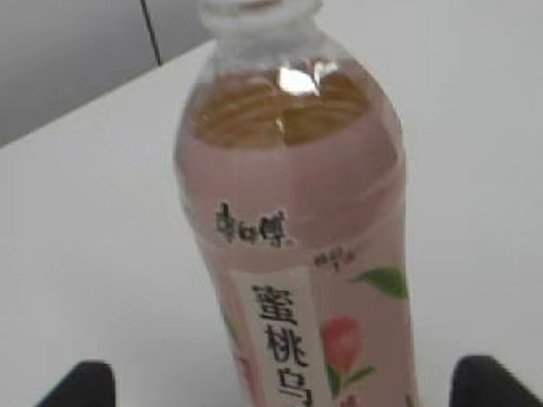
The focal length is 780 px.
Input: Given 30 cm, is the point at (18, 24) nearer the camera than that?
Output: No.
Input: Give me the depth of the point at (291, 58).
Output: Estimated at 19.0 cm.
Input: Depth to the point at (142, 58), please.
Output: Around 71.4 cm.
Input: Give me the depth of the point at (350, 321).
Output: Looks like 21.2 cm.
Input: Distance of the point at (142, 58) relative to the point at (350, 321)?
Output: I'd say 54.6 cm.
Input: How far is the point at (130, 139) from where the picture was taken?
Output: The point at (130, 139) sits about 54.1 cm away.
